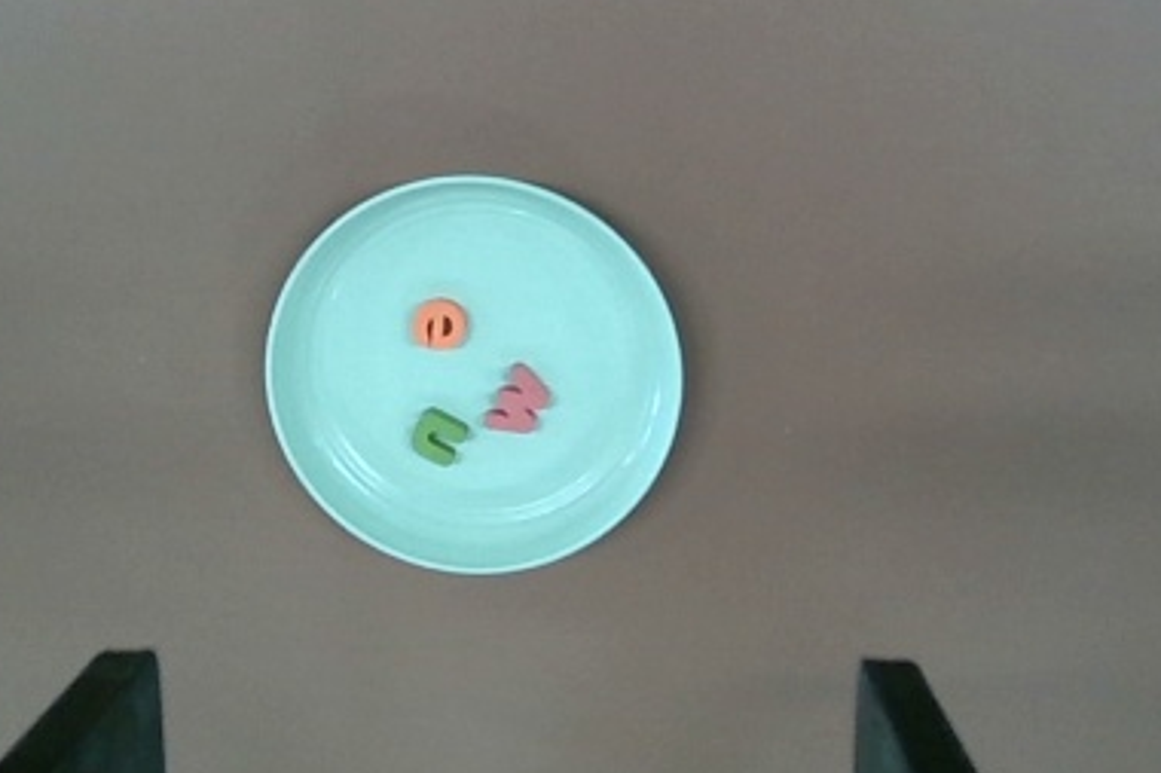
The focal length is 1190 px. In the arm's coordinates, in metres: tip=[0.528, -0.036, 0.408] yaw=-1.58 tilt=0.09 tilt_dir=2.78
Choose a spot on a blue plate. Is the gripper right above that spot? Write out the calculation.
Blue plate: at (560, 297)
Spot straight below the gripper: (589, 220)
Gap right in the picture ~ -0.016 m
Gap up in the picture ~ -0.041 m
Picture right, in the arm's axes = (cos(yaw), sin(yaw)) = (cos(-1.58), sin(-1.58)) = (-0.009, -1.000)
Picture up, in the arm's axes = (-sin(yaw), cos(yaw)) = (1.000, -0.009)
Move = gap right * picture right + gap up * picture up = -0.016 * (-0.009, -1.000) + (-0.041) * (1.000, -0.009) = (-0.041, 0.016) m
Goal = tip + move = (0.528, -0.036) + (-0.041, 0.016) = (0.487, -0.020) m
Length of the move = sqrt((-0.041)**2 + 0.016**2) = 0.044 m
Lined up (within 0.02 m)? 0.044 >= 0.02, so no
